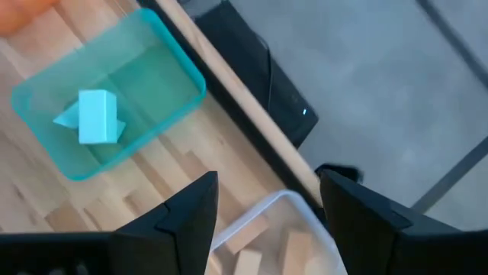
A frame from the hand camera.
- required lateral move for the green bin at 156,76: left
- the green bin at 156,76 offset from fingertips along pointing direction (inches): 10.4
